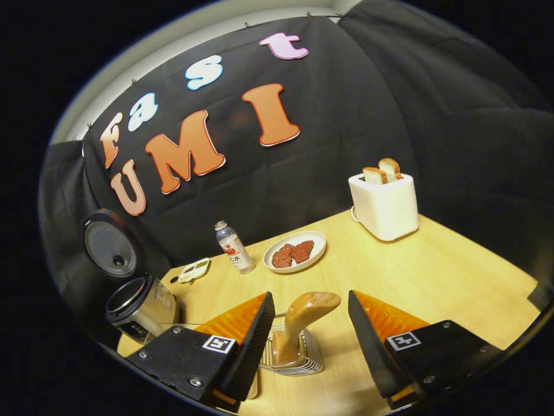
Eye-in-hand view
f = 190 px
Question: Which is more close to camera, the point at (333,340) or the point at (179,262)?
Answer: the point at (333,340)

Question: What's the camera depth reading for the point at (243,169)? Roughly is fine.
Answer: 736 mm

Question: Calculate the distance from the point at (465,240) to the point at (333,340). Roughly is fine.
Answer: 367 mm

